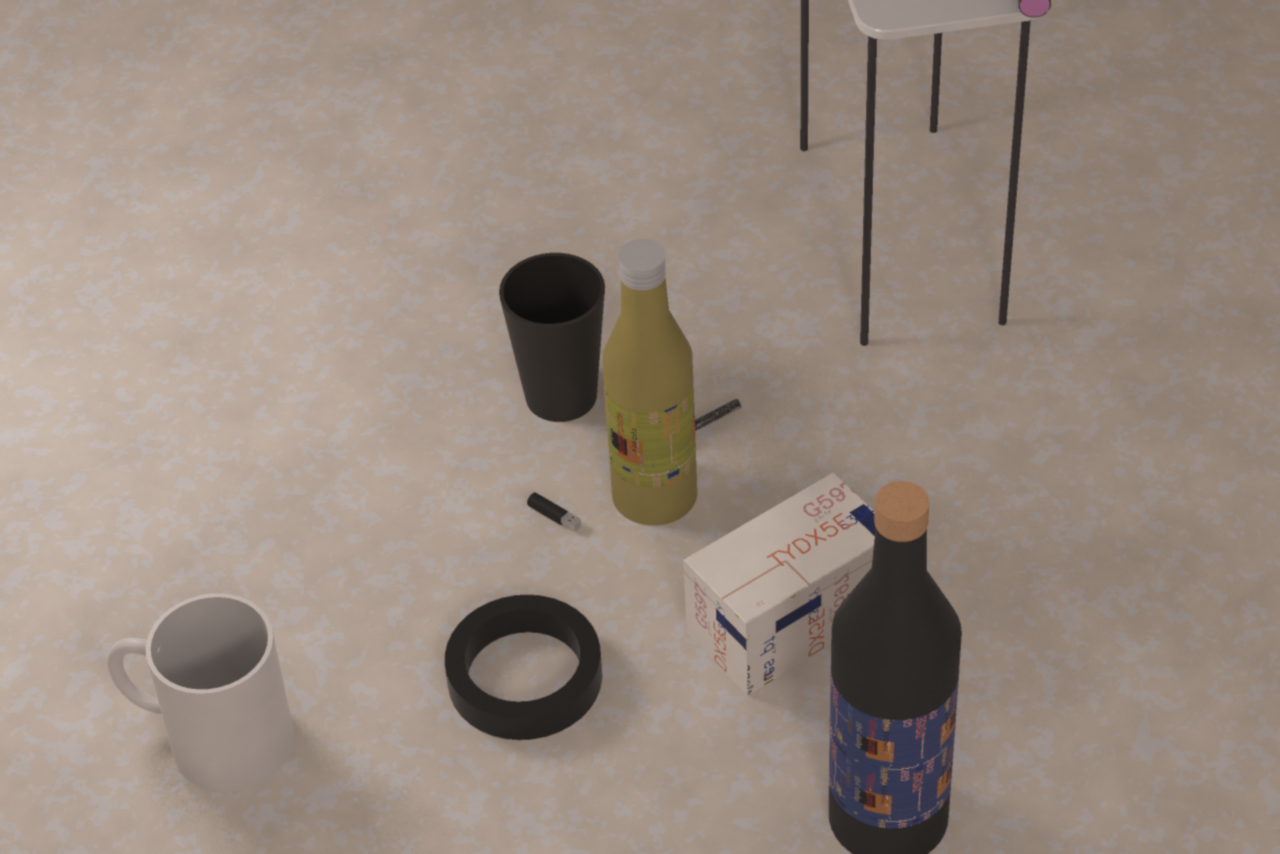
Operator: Looking at this photo, what's the depth of the mug at (x=220, y=720)?
A. 1.77 metres B. 3.79 metres
Robot: A
Operator: Which is nearer to us in this shot, the spot at pixel (x=324, y=494) or the spot at pixel (x=4, y=49)?
A. the spot at pixel (x=4, y=49) B. the spot at pixel (x=324, y=494)
Robot: B
Operator: Work out how far the bottle at (x=649, y=396) is from the mug at (x=220, y=720).
A. 0.13 metres B. 0.21 metres C. 0.35 metres D. 0.08 metres
Robot: C
Operator: Along the viewing direction, how far away is the spot at pixel (x=961, y=656)?
A. 0.90 metres B. 3.88 metres C. 1.87 metres
Robot: C
Operator: delta depth the spot at pixel (x=1128, y=130) vs the bottle at (x=649, y=396)?
A. 0.35 metres B. 0.96 metres C. 0.58 metres D. 0.21 metres
Robot: A
Operator: Which is farther away in this picture, the spot at pixel (x=925, y=762) or the spot at pixel (x=572, y=363)?
A. the spot at pixel (x=572, y=363) B. the spot at pixel (x=925, y=762)
Robot: A
Operator: Work out how far the spot at pixel (x=868, y=535) is from the camera's viewpoint.
A. 2.69 metres B. 1.27 metres C. 1.85 metres
Robot: C
Operator: What's the length of the vector from the spot at pixel (x=925, y=762) to the spot at pixel (x=1128, y=130)?
A. 0.34 metres B. 0.17 metres C. 0.71 metres
Robot: C
